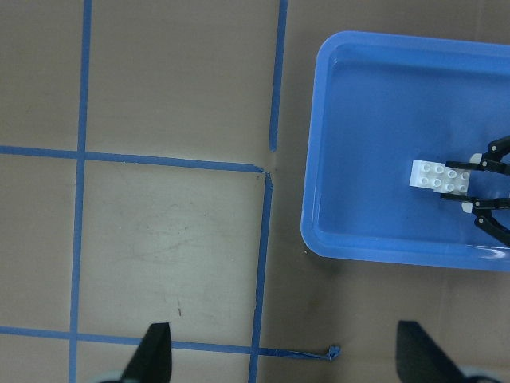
How much lateral travel brings the tool tip in line with the blocks in cm? Use a full sentence.
Answer:
With respect to the gripper tips, the lateral displacement of the blocks is 20.8 cm to the right.
Measure how far the tray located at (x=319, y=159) sits above or below the gripper's centerline in the wrist view. In cm, please. Use a full sentence.
Answer:
In the end effector frame, the vertical misalignment between the approach axis and the tray is 6.5 cm up.
Should you shift left or right to be lined up with the tray? Use a full sentence.
Answer:
Relative to the gripper, the tray is on the right.
How far in the gripper's pointing direction does the tray lie beyond the fingertips in cm? Use a full sentence.
Answer:
Ignoring sideways offset, the tray is ahead of the fingertips along the tool axis by 28.9 cm.
Is the blocks still farther away than 18 cm along the line the tool tip is pointing? (Y/N)
Answer:
Y
In the robot's wrist image, does the tool tip move up or down to aim at the blocks? Use a full sentence.
Answer:
In the camera picture, the jaws need to travel toward the blocks by going up.
